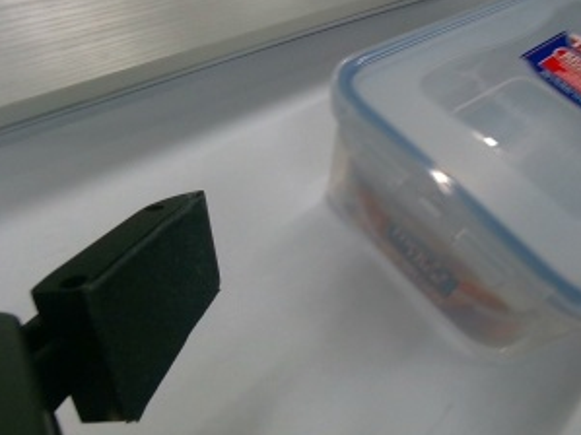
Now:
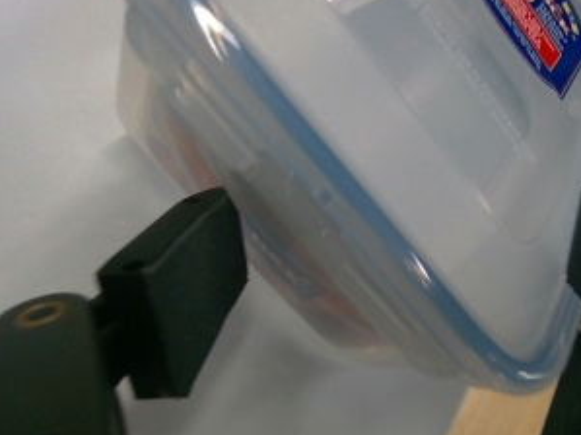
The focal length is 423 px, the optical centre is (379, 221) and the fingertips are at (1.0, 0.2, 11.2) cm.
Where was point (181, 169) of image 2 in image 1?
[364, 220]
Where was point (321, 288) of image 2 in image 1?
[456, 279]
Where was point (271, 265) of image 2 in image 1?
[421, 273]
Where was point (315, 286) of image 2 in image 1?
[451, 278]
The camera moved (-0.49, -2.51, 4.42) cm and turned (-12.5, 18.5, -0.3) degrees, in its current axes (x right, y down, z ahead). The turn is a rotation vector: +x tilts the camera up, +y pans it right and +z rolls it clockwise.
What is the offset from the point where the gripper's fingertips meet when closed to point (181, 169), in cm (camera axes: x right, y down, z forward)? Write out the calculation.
Match in image 1: (364, 220)
Lens distortion: small
With the camera's turn undone = (364, 220) rotated by (12.5, -18.5, 0.3) degrees = (218, 122)
Parallax in y = 122 - 169 = -47 px
Pixels from centre = 122 - 221 = -99 px
Depth = (focal length * move down - pixels from centre * move ahead) / parallax = (423 * (-2.51) - (-99) * 4.42) / (-47) = (-1061.73 - (-437.58)) / (-47) = -624.15 / (-47) = 13.3 cm
Right of the camera = (x - centre x) * depth / focal length = (181 - 379) * 13.3 / 423 = -6.2 cm
Down from the camera = (y - centre y) * depth / focal length = (169 - 221) * 13.3 / 423 = -1.6 cm
Offset = (right, down, depth) - fingertips = (-6.2, -1.6, 13.3) - (1.0, 0.2, 11.2) = (-7.2, -1.8, 2.1) cm
Would closing now pinch that exact spot? no
